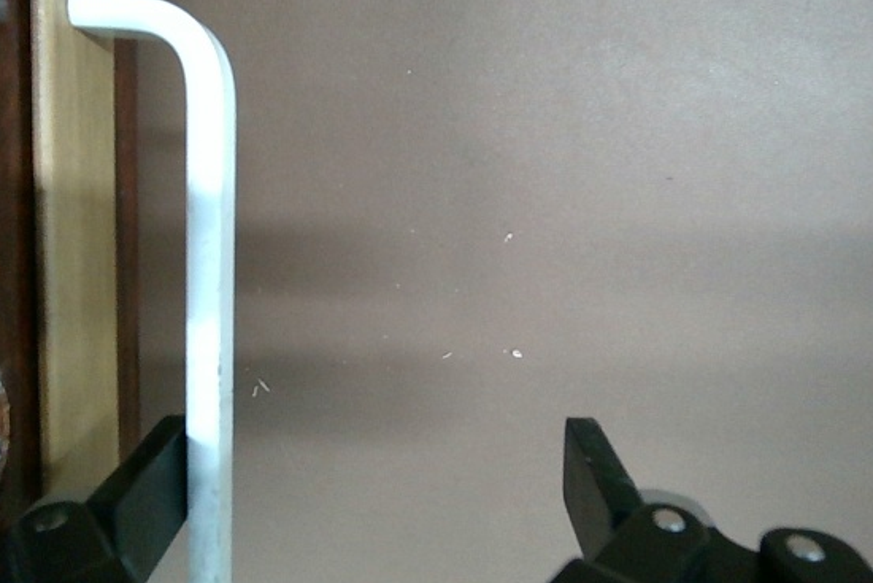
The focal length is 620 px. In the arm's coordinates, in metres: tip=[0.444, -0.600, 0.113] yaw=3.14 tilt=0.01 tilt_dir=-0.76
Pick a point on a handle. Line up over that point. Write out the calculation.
Handle: at (207, 296)
Where the gripper would land: (402, 338)
Gap right in the picture: about -0.034 m
Gap up in the picture: about 0.050 m
Picture right, in the arm's axes = (cos(yaw), sin(yaw)) = (cos(3.14), sin(3.14)) = (-1.000, 0.002)
Picture up, in the arm's axes = (-sin(yaw), cos(yaw)) = (-0.002, -1.000)
Move = gap right * picture right + gap up * picture up = -0.034 * (-1.000, 0.002) + 0.050 * (-0.002, -1.000) = (0.034, -0.050) m
Target = tip + move = (0.444, -0.600) + (0.034, -0.050) = (0.478, -0.650) m
Distance to move = sqrt(0.034^2 + (-0.050)^2) = 0.060 m
Lined up before the move (within 0.02 m)? 0.060 >= 0.02, so no
